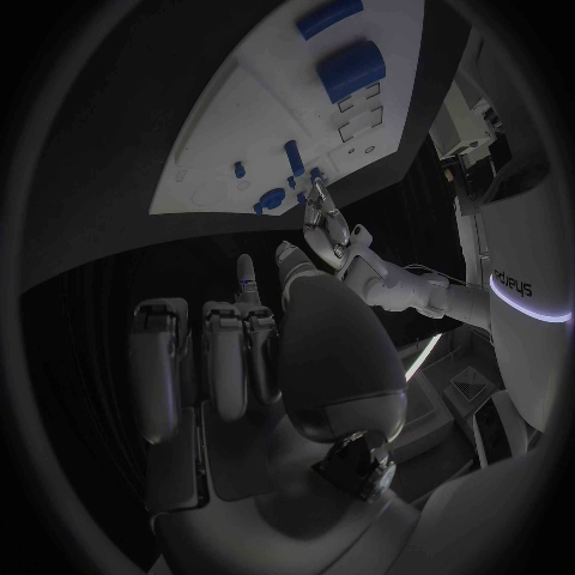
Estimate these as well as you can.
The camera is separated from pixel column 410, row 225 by 109.5 centimetres.
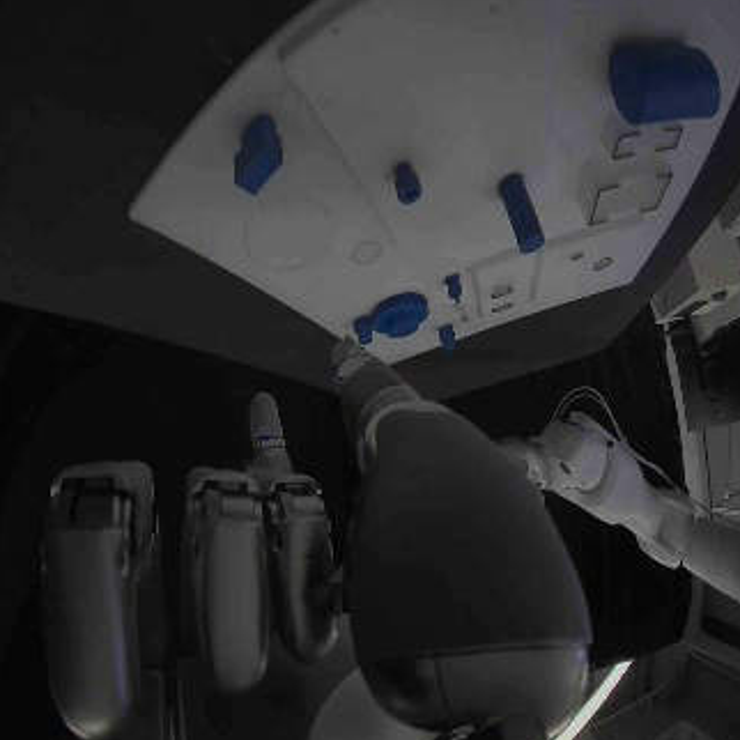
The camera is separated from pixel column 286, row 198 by 17.7 centimetres.
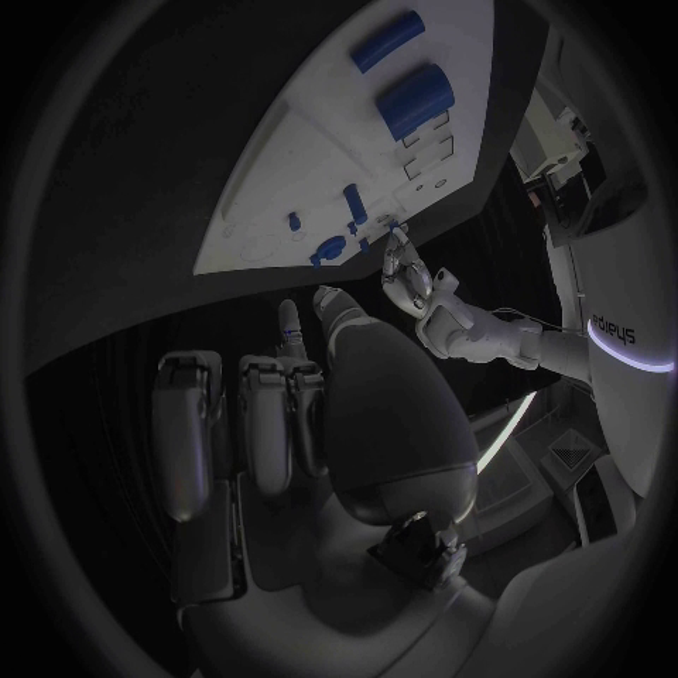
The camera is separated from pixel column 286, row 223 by 21.3 centimetres.
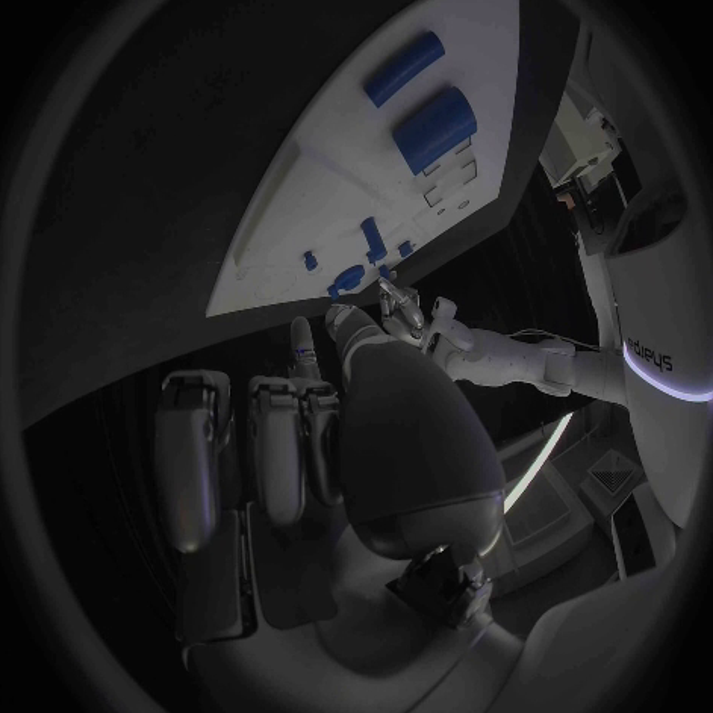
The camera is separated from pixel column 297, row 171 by 11.1 centimetres.
